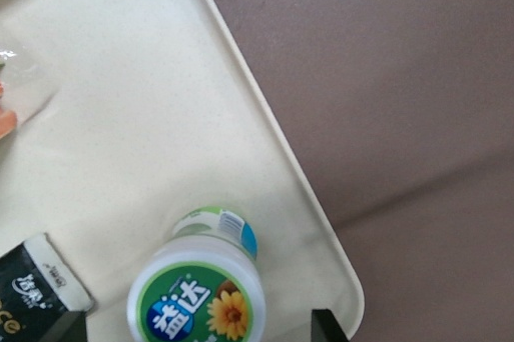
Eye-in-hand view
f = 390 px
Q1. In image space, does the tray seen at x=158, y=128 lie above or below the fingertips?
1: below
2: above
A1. 2

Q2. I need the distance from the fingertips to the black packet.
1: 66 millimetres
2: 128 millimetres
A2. 2

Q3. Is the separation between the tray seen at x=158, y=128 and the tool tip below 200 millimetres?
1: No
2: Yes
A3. 2

